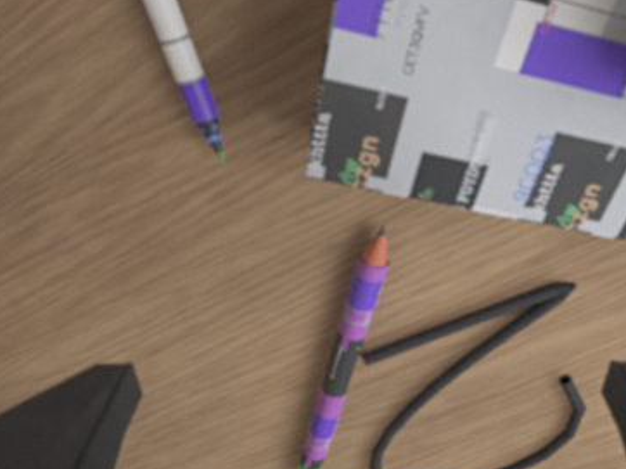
Q1. sideways move needed to align with the pen at pixel (161, 4)? Report lengths in centimetres.
A1. 4.9 left

Q2. lateral offset of the pen at pixel (343, 357) from the gripper fingers? Report lengths in centimetres.
A2. 1.1 left

Q3. Horizontal alignment with the point at (18, 83) requires moving which way, left or right?
A3. left

Q4. Where's the book relative to the claw, left or right?
A4. right

